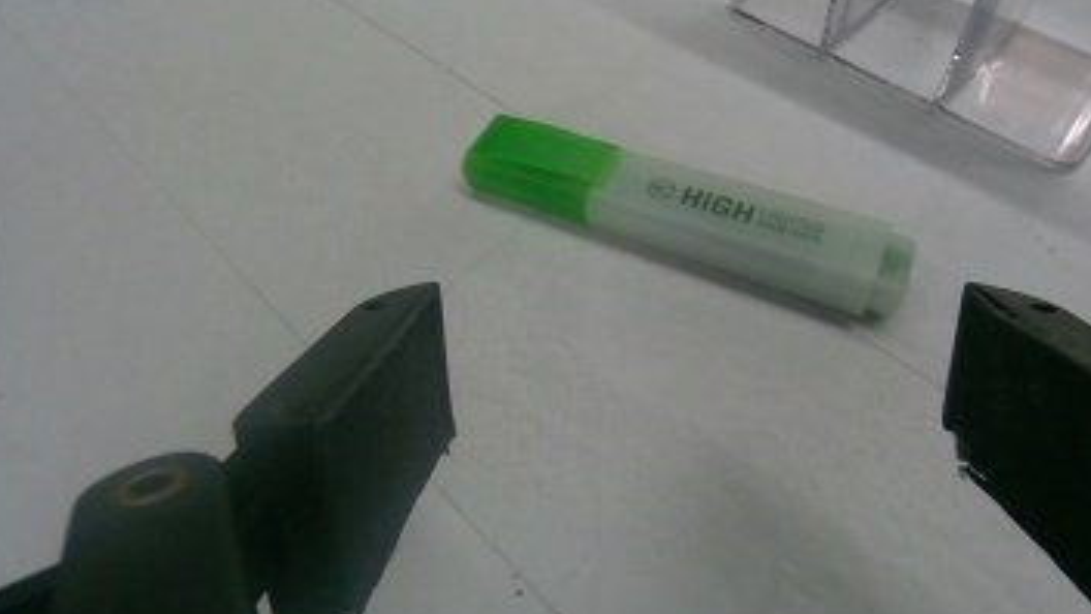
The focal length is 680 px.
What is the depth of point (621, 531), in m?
0.141
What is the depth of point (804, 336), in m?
0.166
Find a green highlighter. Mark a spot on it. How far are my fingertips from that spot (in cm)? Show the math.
Where the fingertips would meet: pixel (690, 323), depth ≈ 11.2 cm
Green highlighter: pixel (686, 212), depth ≈ 17.3 cm
Ahead = object depth - fingertip depth = 17.3 - 11.2 = 6.1 cm
Right of the fingertips ≈ 0.4 cm
Down from the fingertips ≈ -2.5 cm
Straight-line distance = √(ahead² + right² + down²) = √(6.1² + 0.4² + (-2.5)²) = 6.6 cm
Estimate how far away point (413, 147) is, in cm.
21.0
